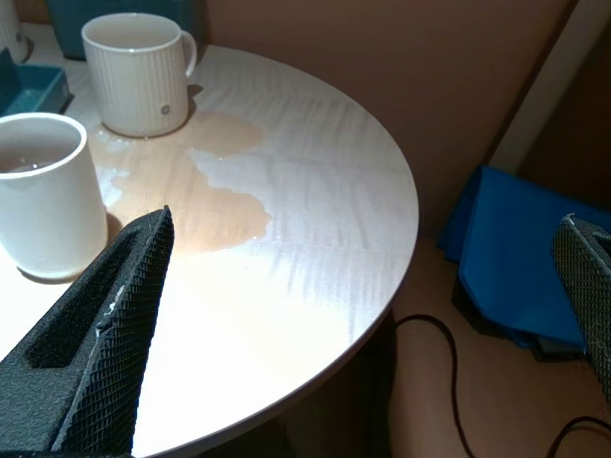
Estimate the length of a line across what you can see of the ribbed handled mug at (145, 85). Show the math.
Actual span: about 12.6 cm
Endpoints: (135, 12), (152, 137)
Span in the image = sqrt((152 - 135)^2 + (137 - 12)^2) = 126 px
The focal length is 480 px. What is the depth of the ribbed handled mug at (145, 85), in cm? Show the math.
Depth = focal length * actual span / span in the image = 480 * 12.6 / 126 = 48.0 cm
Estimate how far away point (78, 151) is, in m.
0.298
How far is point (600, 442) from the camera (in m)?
0.589
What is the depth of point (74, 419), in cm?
6.6
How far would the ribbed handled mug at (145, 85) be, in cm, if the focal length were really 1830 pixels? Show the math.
Depth = focal length * actual span / span in the image = 1830 * 12.6 / 126 = 183.0 cm
